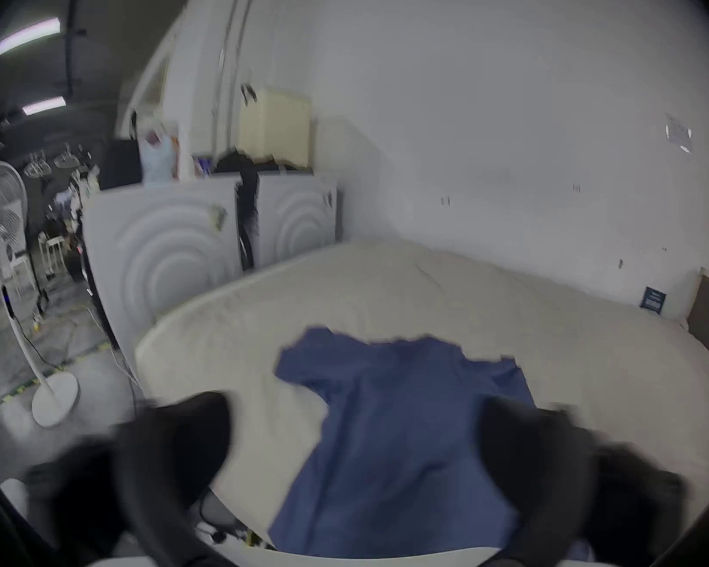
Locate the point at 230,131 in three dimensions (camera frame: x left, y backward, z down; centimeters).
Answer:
(90.4, -142.8, -109.6)

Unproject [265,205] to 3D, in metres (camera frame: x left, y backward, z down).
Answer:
(0.367, -0.936, -0.320)

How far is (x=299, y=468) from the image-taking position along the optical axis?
251 mm

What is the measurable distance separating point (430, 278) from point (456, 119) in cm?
84.3

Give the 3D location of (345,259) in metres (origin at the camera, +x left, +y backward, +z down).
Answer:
(0.035, -0.955, -0.094)

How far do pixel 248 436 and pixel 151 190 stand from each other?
0.717 metres

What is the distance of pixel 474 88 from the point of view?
2.833 feet

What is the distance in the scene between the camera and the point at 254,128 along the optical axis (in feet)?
3.502

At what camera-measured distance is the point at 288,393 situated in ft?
1.194

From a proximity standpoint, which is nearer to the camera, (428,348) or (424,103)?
(428,348)

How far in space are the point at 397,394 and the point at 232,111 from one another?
1992 mm

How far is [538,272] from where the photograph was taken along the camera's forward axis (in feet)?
3.267

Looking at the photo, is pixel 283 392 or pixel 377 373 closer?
pixel 283 392

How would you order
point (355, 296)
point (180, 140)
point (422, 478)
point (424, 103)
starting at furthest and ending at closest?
point (180, 140), point (424, 103), point (355, 296), point (422, 478)

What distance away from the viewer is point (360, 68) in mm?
1116

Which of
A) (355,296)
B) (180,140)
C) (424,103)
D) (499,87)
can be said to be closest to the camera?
(355,296)

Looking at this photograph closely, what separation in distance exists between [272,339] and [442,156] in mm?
1147

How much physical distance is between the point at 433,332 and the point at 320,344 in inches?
9.92

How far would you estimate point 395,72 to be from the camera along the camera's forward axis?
1.031m

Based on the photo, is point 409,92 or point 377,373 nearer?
point 377,373

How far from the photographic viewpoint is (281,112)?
43.25 inches

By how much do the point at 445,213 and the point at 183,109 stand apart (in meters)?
1.770

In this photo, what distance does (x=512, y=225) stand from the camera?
1010mm
